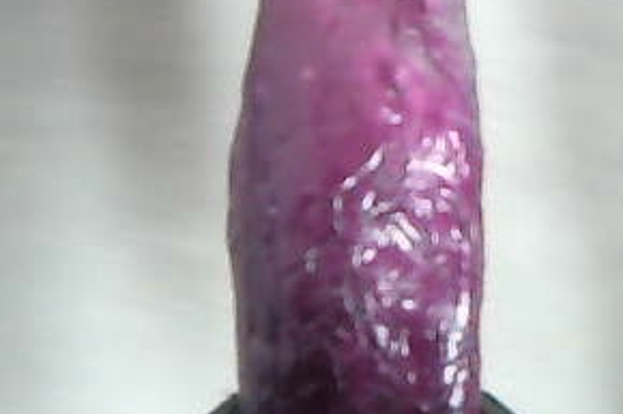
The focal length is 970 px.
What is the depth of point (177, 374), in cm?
34.3
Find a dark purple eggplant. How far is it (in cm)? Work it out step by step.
Pixel: (361, 294)
Edges: (230, 240), (481, 226)
Span in the image = √((481 - 230)² + (240 - 226)²) = 251 px
Actual span ≈ 2.9 cm
Distance from the camera = focal length × actual span / span in the image = 970 × 2.9 / 251 = 11.2 cm
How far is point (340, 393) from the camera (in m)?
0.11
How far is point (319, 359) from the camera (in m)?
0.11
